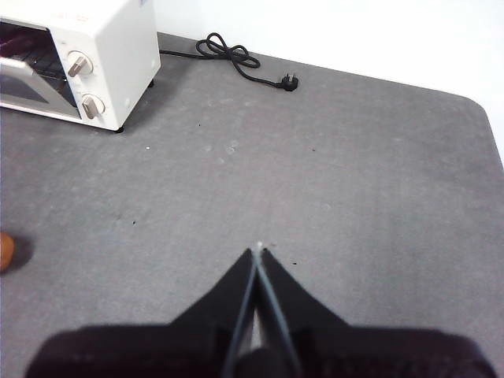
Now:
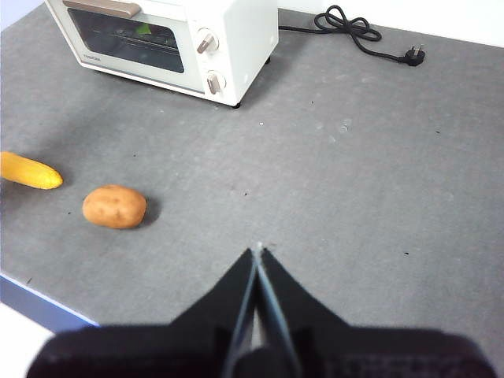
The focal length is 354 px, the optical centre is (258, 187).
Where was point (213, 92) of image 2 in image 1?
[91, 117]
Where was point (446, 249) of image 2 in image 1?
[328, 255]
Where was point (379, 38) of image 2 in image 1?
[258, 65]
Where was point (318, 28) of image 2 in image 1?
[200, 54]
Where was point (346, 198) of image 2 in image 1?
[237, 216]
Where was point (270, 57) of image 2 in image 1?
[153, 81]
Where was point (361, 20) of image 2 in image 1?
[240, 47]
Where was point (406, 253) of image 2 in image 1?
[294, 263]
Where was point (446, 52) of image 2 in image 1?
[316, 79]
